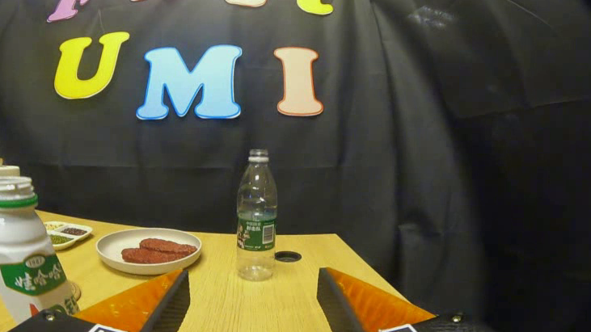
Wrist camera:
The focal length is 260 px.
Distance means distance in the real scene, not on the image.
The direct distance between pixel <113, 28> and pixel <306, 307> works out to 112.7 cm.
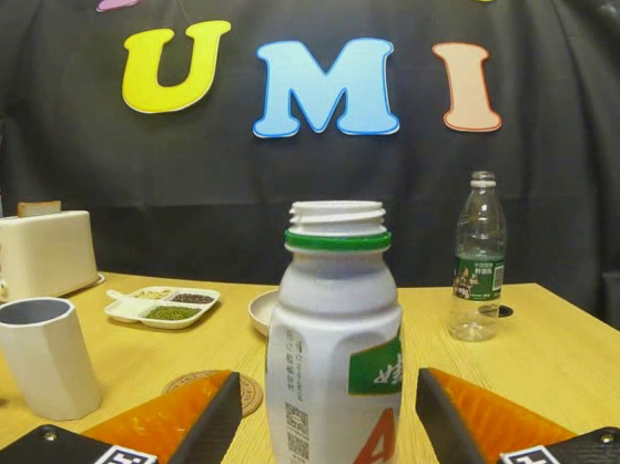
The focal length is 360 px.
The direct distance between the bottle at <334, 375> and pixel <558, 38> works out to 108.8 cm.
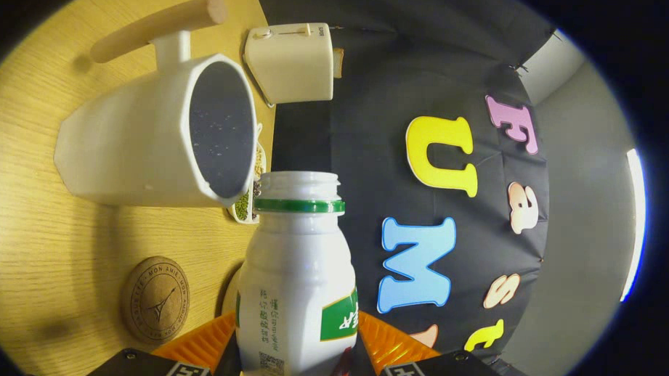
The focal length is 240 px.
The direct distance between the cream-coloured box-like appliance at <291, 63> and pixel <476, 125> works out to 80.2 cm.
